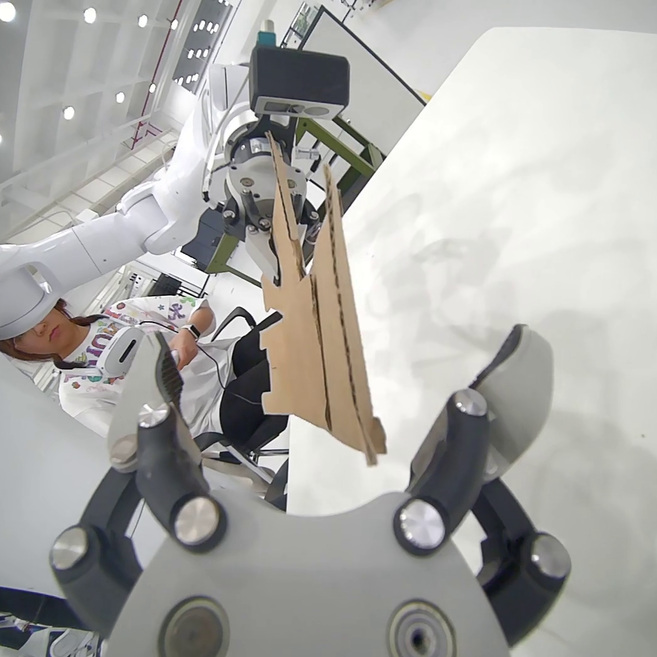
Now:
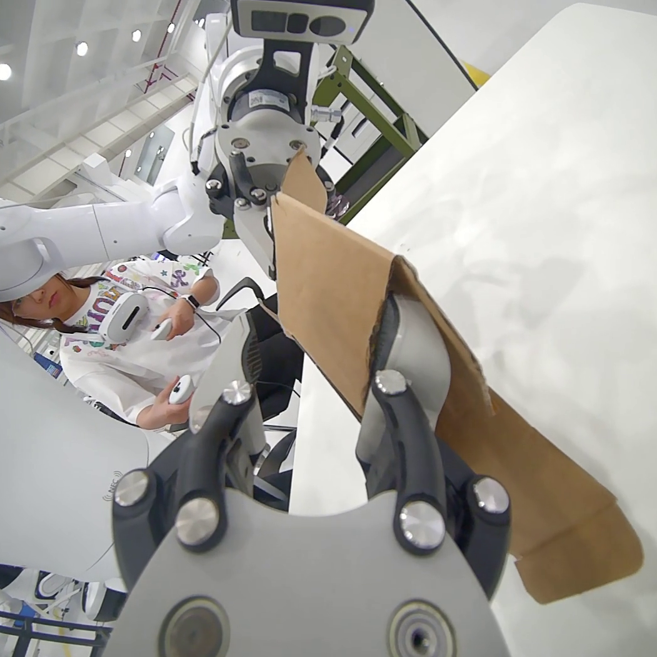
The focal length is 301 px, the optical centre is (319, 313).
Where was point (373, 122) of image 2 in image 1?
[342, 156]
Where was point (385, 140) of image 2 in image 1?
[353, 169]
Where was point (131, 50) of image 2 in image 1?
[116, 111]
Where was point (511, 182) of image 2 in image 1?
[446, 181]
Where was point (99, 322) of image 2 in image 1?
[96, 357]
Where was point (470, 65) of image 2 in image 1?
[428, 94]
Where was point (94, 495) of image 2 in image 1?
hidden
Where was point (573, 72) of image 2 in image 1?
[488, 83]
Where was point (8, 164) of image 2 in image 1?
[2, 225]
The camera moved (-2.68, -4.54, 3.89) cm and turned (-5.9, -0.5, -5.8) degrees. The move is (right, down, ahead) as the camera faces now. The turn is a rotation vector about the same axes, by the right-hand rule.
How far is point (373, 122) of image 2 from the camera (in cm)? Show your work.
Same point in image 1: (342, 156)
Lens distortion: small
With the camera's turn undone = (342, 156) rotated by (5.9, 0.5, 5.8) degrees = (365, 118)
Parallax in x = 365 − 373 = -8 px, too small to triangulate
Estimated depth ≈ 76.6 cm
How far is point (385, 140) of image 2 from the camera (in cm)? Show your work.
Same point in image 1: (353, 169)
Lens distortion: small
With the camera's turn undone = (353, 169) rotated by (5.9, 0.5, 5.8) degrees = (375, 133)
Parallax in x = 375 − 385 = -10 px
Pixels from centre = 375 − 319 = 56 px
Depth = (focal length × move right − pixels from centre × move ahead) ÷ parallax = (301 × (-2.68) − 56 × 3.89) ÷ (-10) = (-806.68 − 217.84) ÷ (-10) = -1024.52 ÷ (-10) = 102.5 cm
